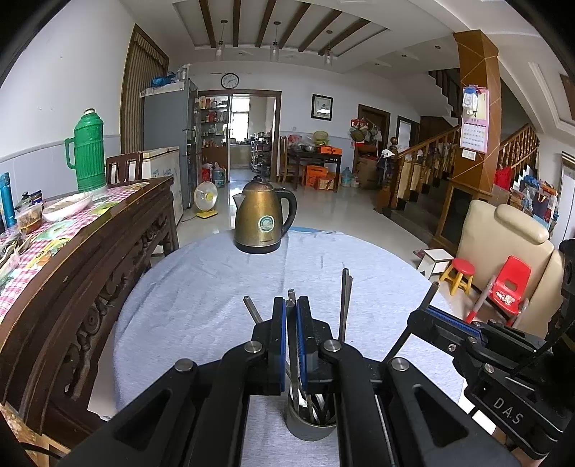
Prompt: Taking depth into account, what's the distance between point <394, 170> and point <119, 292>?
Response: approx. 329.4 cm

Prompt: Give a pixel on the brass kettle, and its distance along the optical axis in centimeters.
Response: <264, 219>, 63.1 cm

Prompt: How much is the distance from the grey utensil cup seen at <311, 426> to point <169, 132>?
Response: approx. 294.4 cm

